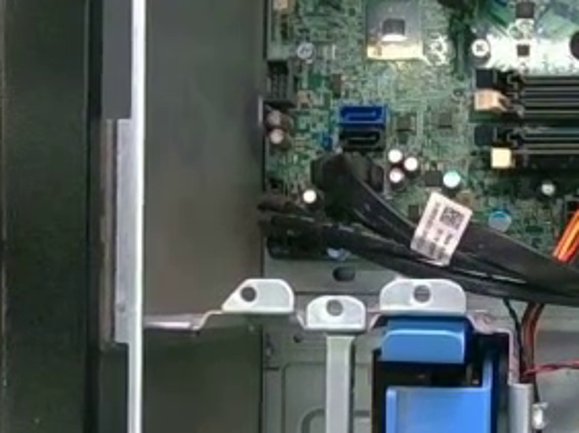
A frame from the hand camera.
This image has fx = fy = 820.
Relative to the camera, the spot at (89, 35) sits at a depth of 17 centimeters.
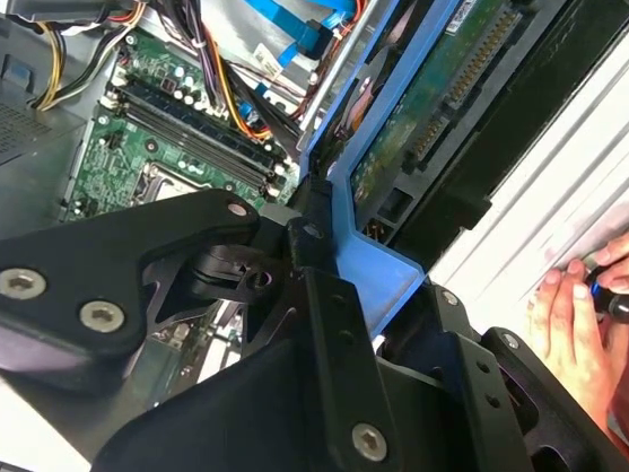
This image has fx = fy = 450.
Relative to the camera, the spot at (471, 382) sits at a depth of 9 centimeters.
